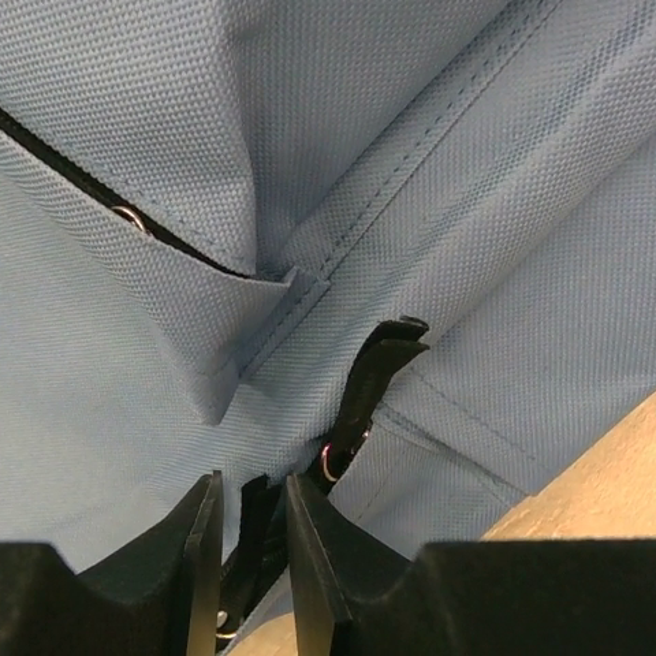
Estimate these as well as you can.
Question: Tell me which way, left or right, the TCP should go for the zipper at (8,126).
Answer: left

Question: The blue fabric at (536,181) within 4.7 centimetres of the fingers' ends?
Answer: no

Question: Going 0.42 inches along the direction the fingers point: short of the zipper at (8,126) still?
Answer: yes

